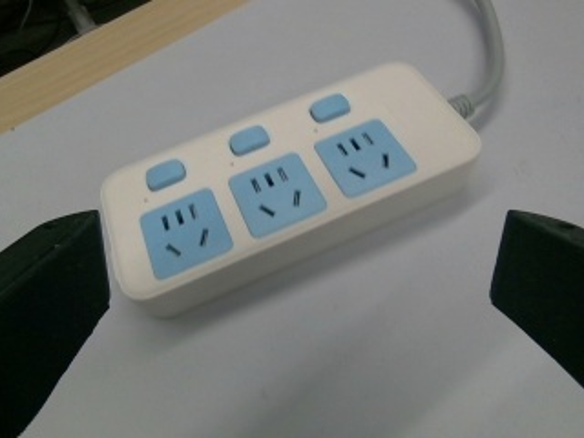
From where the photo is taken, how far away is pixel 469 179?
7.80 inches

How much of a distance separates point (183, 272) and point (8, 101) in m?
0.253

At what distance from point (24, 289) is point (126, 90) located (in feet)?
0.744

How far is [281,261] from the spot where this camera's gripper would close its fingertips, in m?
0.062

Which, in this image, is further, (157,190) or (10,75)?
(10,75)

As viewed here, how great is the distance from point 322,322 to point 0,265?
5.02 inches

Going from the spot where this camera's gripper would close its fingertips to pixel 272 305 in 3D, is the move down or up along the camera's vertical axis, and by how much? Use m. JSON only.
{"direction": "down", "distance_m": 0.031}

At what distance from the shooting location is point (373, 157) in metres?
0.175

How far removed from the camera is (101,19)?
53.47 inches

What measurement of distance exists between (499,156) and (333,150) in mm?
89

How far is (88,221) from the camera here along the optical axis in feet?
0.268

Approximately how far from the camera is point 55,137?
0.241 meters

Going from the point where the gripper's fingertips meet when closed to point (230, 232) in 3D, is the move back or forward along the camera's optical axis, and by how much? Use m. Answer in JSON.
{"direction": "forward", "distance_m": 0.049}

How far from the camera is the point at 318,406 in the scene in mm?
154

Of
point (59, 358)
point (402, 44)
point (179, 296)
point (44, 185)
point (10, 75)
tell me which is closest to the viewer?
point (59, 358)

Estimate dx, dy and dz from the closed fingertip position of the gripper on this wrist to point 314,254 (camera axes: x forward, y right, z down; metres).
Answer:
(0.069, 0.007, 0.009)

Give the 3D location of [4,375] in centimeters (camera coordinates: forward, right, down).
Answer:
(5.8, -4.4, 2.4)

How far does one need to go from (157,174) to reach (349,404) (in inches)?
4.99

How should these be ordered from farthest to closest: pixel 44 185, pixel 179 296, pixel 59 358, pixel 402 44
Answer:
pixel 402 44
pixel 44 185
pixel 179 296
pixel 59 358

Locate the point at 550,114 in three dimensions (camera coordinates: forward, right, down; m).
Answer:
(0.213, 0.135, -0.055)

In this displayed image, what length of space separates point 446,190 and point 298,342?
96 millimetres

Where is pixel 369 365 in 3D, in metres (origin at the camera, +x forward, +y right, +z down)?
(0.160, 0.031, 0.059)

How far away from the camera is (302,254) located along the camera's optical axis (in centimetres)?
17.7

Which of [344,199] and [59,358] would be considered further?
[344,199]

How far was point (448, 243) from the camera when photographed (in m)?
0.183

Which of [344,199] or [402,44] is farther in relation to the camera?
[402,44]

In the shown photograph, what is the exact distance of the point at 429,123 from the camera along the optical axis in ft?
0.595
